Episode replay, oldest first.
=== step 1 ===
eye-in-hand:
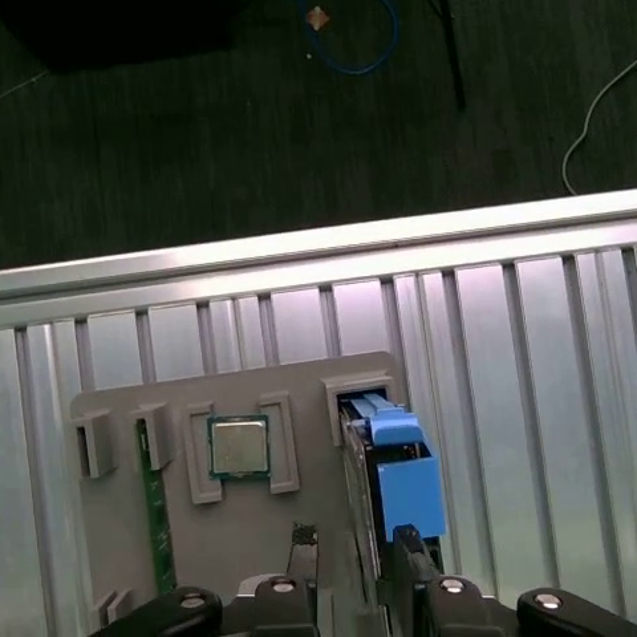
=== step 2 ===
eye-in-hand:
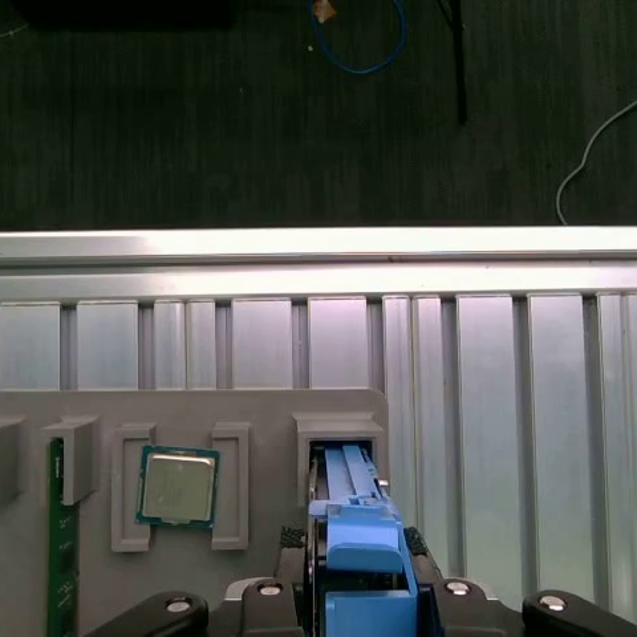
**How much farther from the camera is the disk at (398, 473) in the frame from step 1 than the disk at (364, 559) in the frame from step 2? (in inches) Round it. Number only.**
2

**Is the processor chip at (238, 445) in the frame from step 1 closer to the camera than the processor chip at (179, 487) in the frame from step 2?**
No

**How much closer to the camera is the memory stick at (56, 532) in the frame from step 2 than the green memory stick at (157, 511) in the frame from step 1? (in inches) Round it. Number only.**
3

